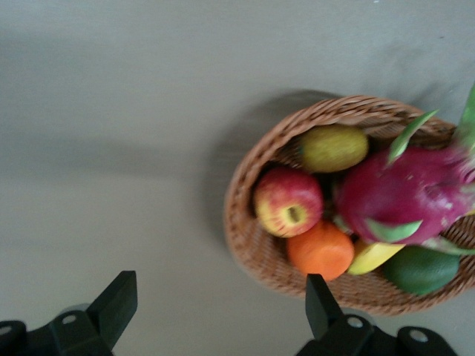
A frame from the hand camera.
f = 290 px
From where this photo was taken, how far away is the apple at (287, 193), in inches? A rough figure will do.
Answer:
Close to 11 inches.
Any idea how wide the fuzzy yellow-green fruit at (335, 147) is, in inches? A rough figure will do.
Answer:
Approximately 2 inches.
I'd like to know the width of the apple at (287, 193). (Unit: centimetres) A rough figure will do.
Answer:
7 centimetres or so.
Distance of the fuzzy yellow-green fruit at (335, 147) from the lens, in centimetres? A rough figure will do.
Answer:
The camera is 26 centimetres from the fuzzy yellow-green fruit at (335, 147).
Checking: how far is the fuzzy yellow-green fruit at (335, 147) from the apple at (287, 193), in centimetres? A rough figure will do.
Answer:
Around 6 centimetres, point to point.
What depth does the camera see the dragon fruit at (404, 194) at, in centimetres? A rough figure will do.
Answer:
Estimated at 25 centimetres.
